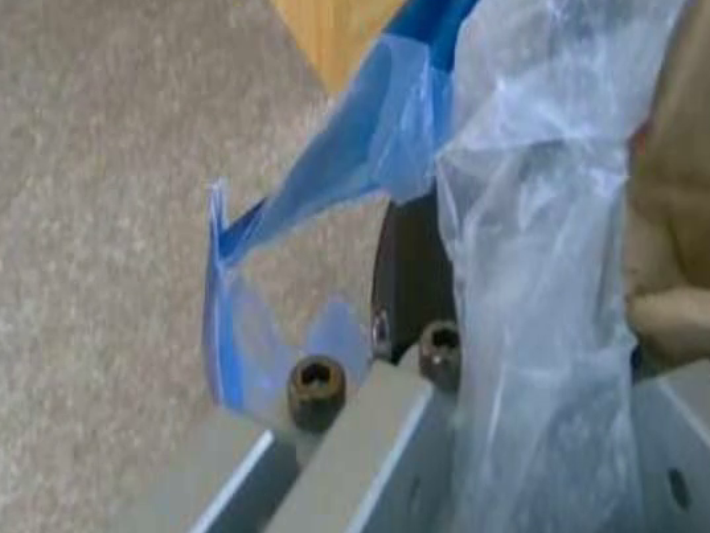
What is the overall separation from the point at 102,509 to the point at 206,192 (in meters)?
0.171

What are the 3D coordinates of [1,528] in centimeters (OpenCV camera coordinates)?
(-21.3, 11.8, 42.7)

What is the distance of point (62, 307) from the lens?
1.522 ft

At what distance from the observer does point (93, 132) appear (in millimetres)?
499

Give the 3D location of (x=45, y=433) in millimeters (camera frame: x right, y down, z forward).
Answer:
(-196, 79, 441)

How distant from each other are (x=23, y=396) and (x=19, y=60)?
0.651ft

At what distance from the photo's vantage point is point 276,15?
1.738ft

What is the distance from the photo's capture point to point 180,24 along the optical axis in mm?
525

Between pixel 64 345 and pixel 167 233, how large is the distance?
8.6 cm

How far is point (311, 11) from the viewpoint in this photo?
471 mm

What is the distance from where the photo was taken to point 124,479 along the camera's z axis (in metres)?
0.434

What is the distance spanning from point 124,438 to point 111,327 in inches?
2.28

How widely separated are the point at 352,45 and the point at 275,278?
0.141 m

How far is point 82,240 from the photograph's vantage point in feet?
1.564

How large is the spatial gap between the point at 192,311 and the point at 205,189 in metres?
0.069

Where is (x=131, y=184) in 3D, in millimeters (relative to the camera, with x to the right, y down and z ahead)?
(-162, -46, 489)

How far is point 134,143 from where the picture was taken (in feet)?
1.631

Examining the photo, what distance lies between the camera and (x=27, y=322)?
46.1 centimetres
